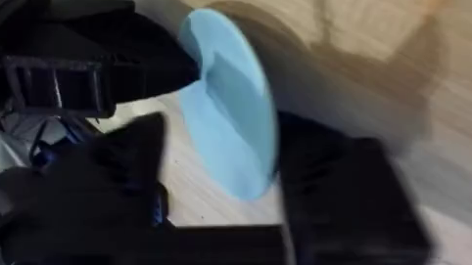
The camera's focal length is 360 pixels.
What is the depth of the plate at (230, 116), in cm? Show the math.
Actual size ≈ 11.0 cm
Opposite edges: (198, 9), (255, 198)
Apparent size = √((255 - 198)² + (198 - 9)²) = 197 px
Depth = focal length × actual size / apparent size = 360 × 11.0 / 197 = 20.1 cm
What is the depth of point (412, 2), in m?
0.138
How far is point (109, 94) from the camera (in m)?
0.195
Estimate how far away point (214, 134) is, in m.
0.236
